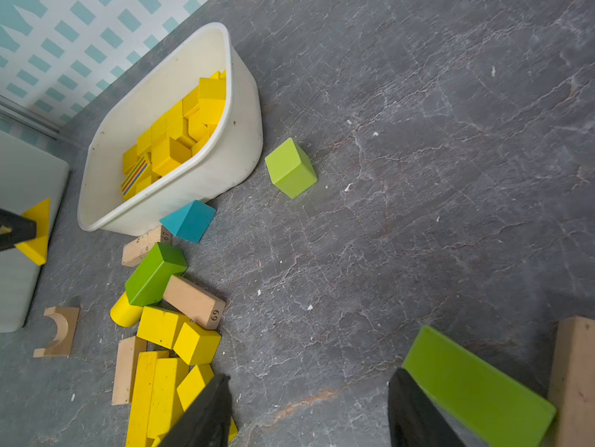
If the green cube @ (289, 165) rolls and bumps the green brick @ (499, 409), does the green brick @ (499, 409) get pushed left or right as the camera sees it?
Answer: Right.
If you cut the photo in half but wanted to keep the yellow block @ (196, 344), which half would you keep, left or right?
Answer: Left.
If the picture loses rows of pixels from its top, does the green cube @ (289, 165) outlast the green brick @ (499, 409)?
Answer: No.
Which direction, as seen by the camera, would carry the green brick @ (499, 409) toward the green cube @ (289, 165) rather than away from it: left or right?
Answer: Left.
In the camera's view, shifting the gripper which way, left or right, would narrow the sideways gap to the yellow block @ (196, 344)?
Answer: Left.
